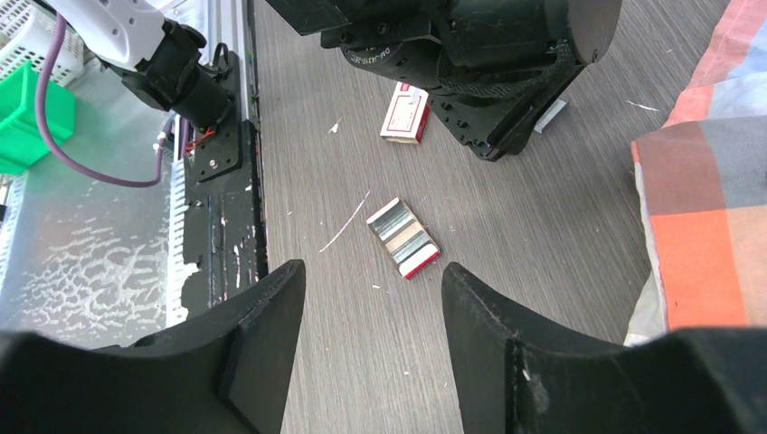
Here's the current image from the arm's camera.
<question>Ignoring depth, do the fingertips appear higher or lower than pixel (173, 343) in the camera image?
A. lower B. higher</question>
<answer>B.</answer>
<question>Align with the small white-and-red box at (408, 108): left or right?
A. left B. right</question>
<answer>B.</answer>
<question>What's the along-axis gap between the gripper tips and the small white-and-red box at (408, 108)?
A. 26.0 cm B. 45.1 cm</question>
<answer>A.</answer>
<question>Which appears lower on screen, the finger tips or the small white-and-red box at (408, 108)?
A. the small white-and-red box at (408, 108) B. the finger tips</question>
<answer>B.</answer>
